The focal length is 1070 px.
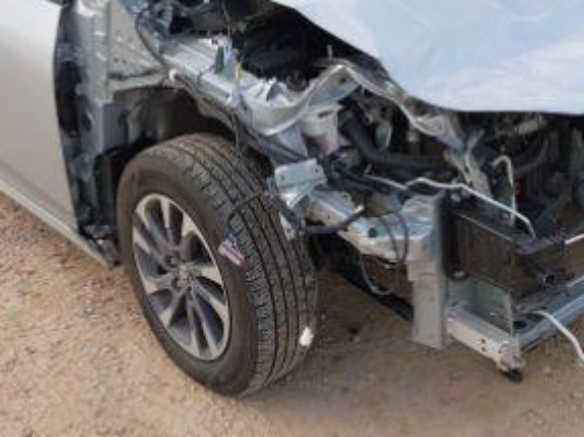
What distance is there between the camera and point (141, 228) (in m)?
3.22

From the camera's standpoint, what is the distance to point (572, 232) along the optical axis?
2857 millimetres

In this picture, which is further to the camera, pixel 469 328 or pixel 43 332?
pixel 43 332

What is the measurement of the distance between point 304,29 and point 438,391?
1.13m

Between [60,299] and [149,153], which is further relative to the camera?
[60,299]

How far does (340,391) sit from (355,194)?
76 centimetres

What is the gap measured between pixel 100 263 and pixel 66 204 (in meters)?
0.39

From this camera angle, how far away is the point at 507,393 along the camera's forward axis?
10.4 feet

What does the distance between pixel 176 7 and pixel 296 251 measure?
0.78 metres

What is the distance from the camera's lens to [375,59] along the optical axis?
2.64m

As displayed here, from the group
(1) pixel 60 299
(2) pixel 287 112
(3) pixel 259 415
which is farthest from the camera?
(1) pixel 60 299

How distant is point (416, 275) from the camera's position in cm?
269

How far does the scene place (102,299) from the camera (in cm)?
377

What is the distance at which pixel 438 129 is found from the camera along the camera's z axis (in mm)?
2581

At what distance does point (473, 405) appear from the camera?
3.14m

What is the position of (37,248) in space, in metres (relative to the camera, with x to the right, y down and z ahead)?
(-0.99, 0.12, 4.15)

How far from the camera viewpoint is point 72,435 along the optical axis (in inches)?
124

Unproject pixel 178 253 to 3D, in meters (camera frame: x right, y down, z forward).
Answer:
(-0.33, 0.10, 3.11)

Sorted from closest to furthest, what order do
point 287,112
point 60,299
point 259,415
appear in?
point 287,112
point 259,415
point 60,299

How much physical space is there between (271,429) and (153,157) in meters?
0.85

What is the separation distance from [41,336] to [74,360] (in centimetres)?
21

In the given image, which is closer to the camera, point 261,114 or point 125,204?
point 261,114

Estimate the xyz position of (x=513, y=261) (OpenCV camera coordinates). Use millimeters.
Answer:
(522, 98, 2567)
